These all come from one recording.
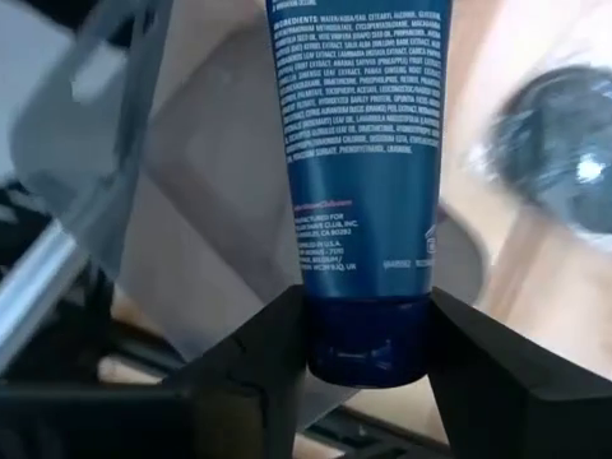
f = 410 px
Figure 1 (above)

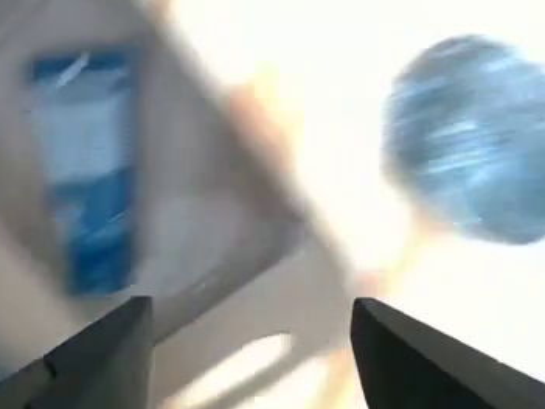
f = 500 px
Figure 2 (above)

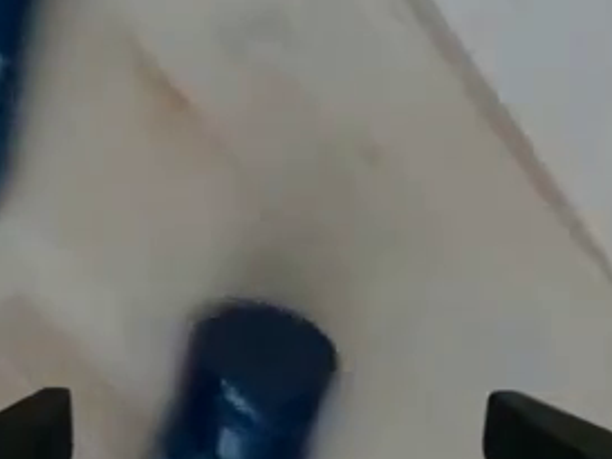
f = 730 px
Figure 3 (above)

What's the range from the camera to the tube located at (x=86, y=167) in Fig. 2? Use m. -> The tube located at (x=86, y=167) in Fig. 2 sits about 0.209 m away.
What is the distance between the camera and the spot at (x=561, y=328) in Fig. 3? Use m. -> Depth: 0.150 m.
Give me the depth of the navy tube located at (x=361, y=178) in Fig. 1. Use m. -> It's 0.080 m away.
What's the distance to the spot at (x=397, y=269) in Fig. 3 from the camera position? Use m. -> The camera is 0.146 m from the spot at (x=397, y=269) in Fig. 3.
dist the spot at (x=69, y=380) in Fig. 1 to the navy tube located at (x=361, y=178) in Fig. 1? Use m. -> They're about 0.274 m apart.
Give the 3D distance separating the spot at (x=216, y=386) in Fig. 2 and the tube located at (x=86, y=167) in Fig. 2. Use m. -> It comes to 0.124 m.
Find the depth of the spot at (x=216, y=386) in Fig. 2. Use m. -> Approximately 0.245 m.
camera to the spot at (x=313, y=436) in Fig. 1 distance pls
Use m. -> Its depth is about 0.264 m.
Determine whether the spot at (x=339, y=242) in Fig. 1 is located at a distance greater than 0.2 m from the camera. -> No.
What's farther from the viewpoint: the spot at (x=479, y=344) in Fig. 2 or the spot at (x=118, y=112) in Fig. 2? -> The spot at (x=479, y=344) in Fig. 2.
